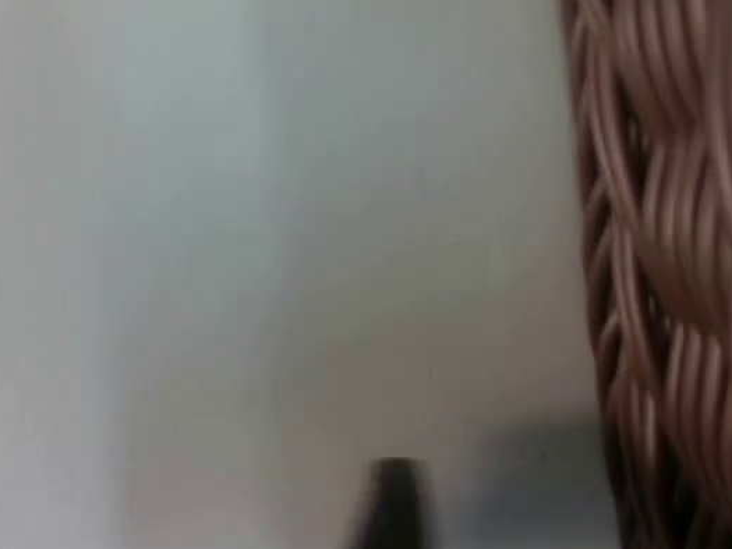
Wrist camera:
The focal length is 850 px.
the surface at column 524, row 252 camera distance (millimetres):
138
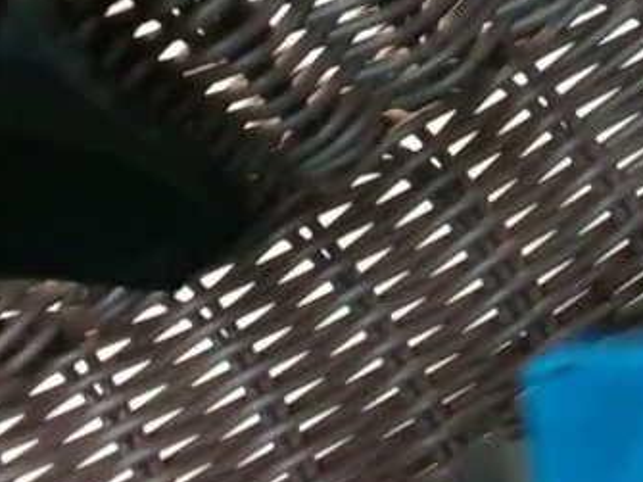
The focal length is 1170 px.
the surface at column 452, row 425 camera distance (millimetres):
221
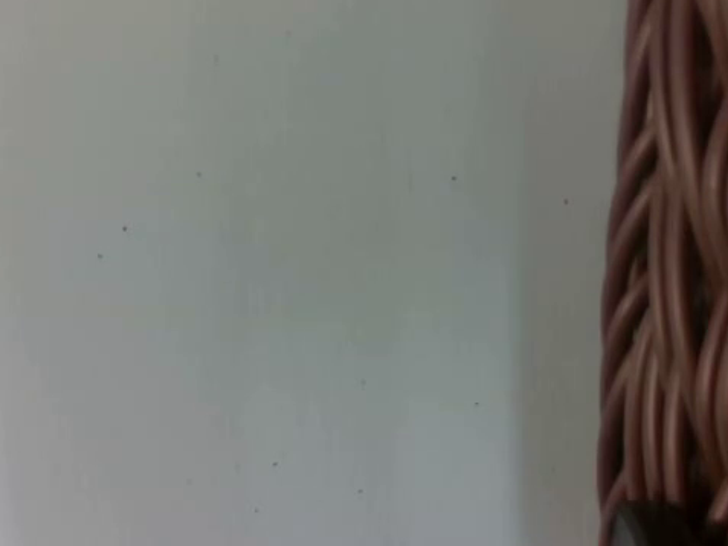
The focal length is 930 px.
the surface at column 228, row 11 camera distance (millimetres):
223
